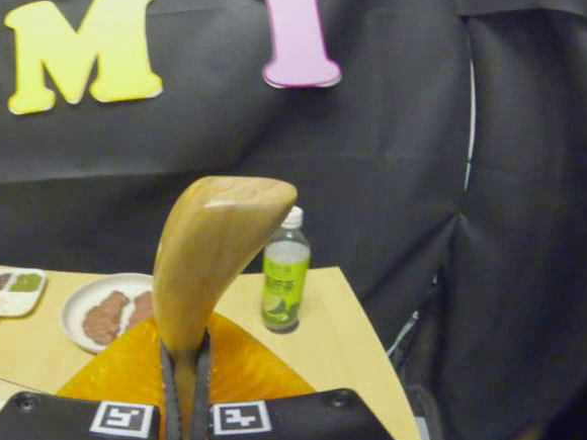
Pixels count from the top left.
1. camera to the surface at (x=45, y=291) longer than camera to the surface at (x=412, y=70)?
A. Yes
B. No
B. No
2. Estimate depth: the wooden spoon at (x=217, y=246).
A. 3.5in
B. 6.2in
A. 3.5in
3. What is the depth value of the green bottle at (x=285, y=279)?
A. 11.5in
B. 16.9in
B. 16.9in
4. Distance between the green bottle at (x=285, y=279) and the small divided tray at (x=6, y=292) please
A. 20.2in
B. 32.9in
A. 20.2in
